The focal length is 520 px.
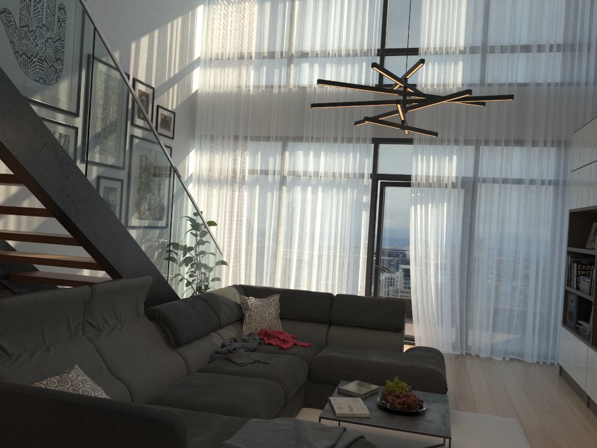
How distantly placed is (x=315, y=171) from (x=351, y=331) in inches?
94.3

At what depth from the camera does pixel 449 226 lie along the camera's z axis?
19.2 ft

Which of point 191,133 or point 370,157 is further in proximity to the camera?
point 191,133

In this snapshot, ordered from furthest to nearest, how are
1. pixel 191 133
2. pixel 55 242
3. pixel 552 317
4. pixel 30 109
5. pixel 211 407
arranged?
pixel 191 133 → pixel 552 317 → pixel 55 242 → pixel 211 407 → pixel 30 109

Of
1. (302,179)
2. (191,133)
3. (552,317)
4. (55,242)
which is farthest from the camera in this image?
(191,133)

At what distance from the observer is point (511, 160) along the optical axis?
5.76 metres

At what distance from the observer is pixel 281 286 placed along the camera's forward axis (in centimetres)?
638

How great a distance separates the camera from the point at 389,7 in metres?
6.42

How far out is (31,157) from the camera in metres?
2.58

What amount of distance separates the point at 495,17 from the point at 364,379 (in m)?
4.42

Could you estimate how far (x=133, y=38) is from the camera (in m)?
5.41

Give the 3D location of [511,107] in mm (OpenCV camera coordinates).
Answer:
(2389, -1311, 5797)

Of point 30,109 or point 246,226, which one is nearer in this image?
point 30,109

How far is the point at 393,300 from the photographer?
181 inches

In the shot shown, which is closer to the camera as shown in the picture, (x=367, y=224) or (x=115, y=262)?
(x=115, y=262)

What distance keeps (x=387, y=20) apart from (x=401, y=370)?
4.50 meters

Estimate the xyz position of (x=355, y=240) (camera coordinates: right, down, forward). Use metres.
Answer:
(0.68, 0.20, 6.17)

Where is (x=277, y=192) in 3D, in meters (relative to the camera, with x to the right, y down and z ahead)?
(-0.26, -0.39, 6.46)

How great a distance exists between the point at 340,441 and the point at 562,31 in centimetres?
526

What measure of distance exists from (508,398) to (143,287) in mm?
3202

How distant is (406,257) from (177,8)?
13.5ft

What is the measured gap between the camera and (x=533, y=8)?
573cm

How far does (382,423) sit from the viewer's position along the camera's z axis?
279 centimetres
